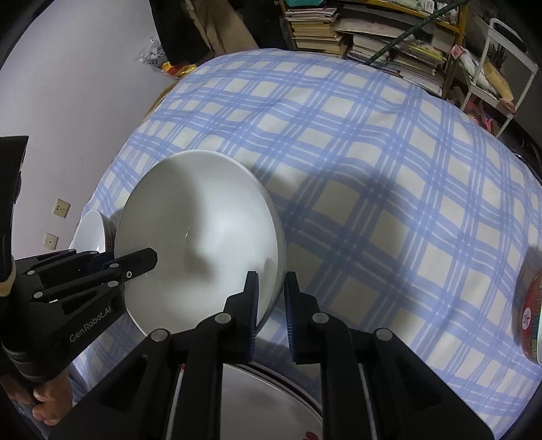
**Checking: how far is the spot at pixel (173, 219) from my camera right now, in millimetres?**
approximately 165 millimetres

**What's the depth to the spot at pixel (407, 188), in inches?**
approximately 5.8 inches

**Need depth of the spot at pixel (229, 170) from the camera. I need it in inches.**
approximately 5.0 inches

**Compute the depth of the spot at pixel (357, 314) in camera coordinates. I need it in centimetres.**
approximately 13.2 centimetres

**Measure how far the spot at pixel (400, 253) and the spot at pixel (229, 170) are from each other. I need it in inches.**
approximately 5.4 inches

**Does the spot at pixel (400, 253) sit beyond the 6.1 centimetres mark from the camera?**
yes

